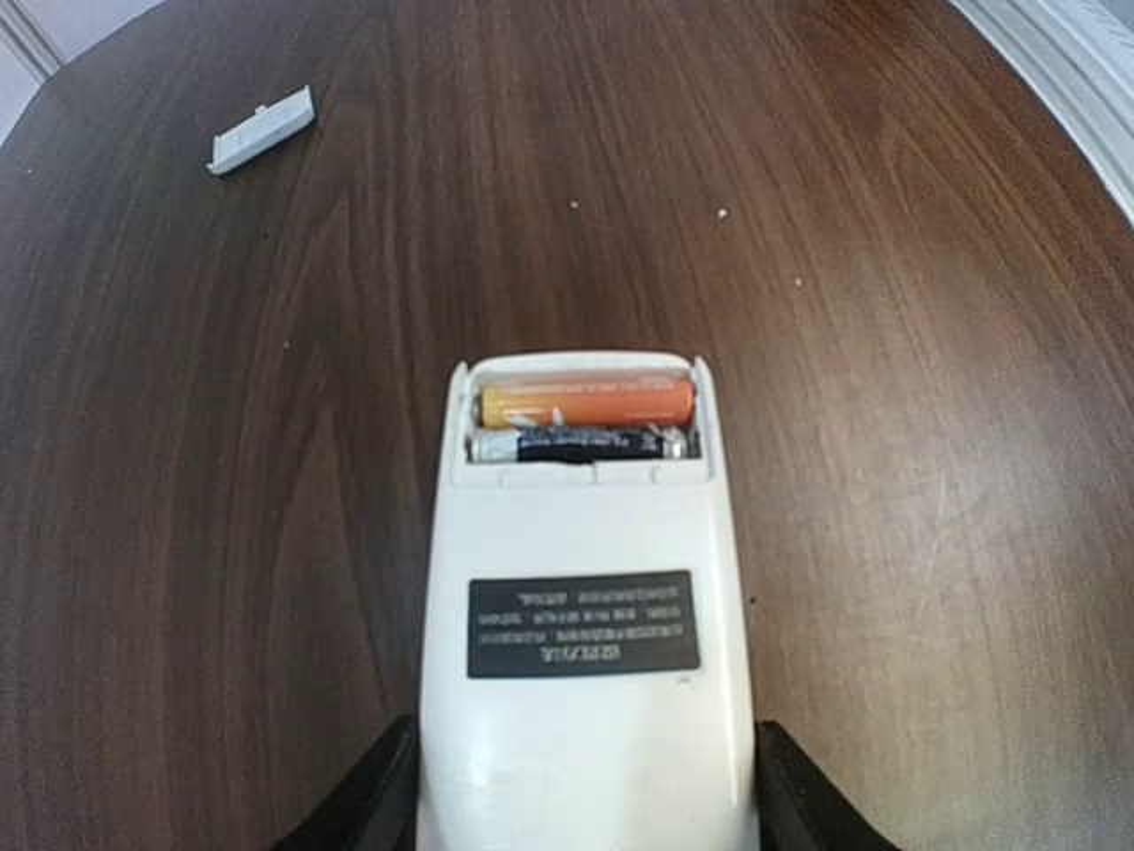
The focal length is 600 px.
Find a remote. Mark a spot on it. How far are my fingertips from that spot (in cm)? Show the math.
Where the fingertips would meet: at (588, 752), depth ≈ 9.3 cm
Remote: at (585, 550), depth ≈ 9.8 cm
Ahead = object depth - fingertip depth = 9.8 - 9.3 = 0.5 cm
Right of the fingertips ≈ -0.1 cm
Down from the fingertips ≈ -3.5 cm
Distance = sqrt(ahead^2 + right^2 + down^2) = sqrt(0.5^2 + (-0.1)^2 + (-3.5)^2) = 3.5 cm
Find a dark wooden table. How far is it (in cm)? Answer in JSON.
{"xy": [922, 355], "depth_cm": 13.3}
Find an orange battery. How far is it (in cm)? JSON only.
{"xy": [585, 396], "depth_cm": 11.9}
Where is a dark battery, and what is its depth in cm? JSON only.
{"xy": [576, 444], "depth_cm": 11.3}
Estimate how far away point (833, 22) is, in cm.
18.9
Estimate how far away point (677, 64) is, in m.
0.185
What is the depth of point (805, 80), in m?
0.175
